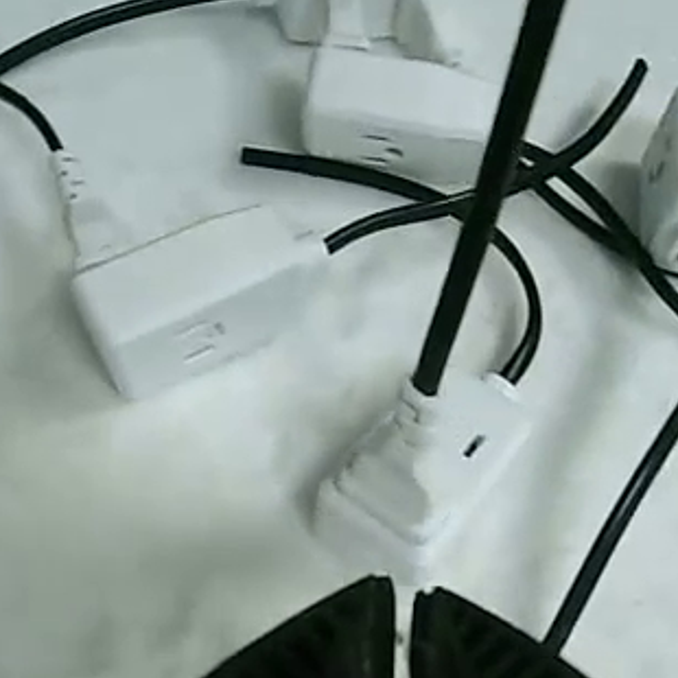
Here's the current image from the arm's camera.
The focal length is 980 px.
[request] Would the white plug at pixel (412, 482) go between two walls 40 mm apart?
[reply] Yep
[request] How much does the white plug at pixel (412, 482) measure along its longest side? Answer in mm. Roughly is fine.
[reply] It's 56 mm long.
